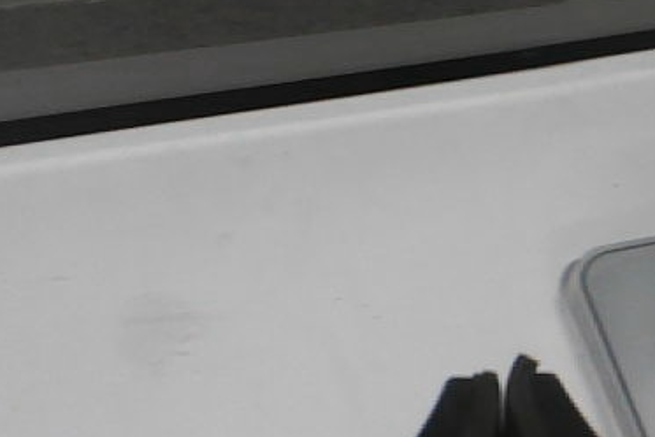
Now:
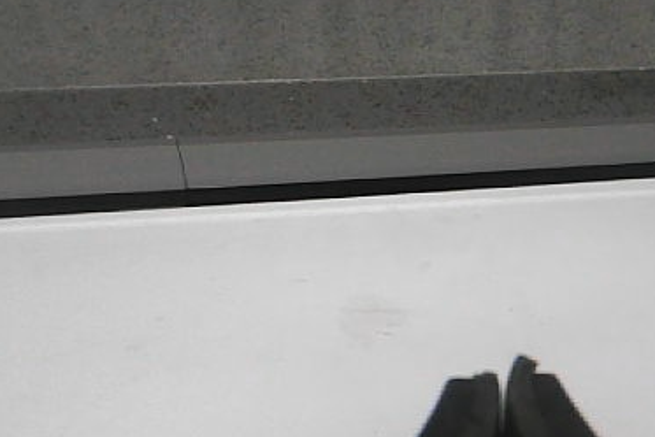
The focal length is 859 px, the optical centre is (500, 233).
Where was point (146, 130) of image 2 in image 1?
out of view
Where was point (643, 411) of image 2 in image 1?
hidden
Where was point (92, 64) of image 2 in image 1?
out of view
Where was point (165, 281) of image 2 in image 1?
out of view
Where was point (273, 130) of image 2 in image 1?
out of view
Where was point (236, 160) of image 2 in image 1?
out of view
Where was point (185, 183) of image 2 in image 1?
out of view
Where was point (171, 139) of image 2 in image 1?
out of view
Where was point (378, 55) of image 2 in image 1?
out of view
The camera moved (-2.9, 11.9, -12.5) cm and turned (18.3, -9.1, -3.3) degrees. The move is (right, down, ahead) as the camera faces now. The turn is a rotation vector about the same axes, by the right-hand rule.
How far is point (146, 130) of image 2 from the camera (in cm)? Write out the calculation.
Same point in image 1: out of view, so can't triangulate
Depth ≈ 56.1 cm
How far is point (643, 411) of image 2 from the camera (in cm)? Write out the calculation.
Same point in image 1: hidden, so can't triangulate
Depth ≈ 47.0 cm
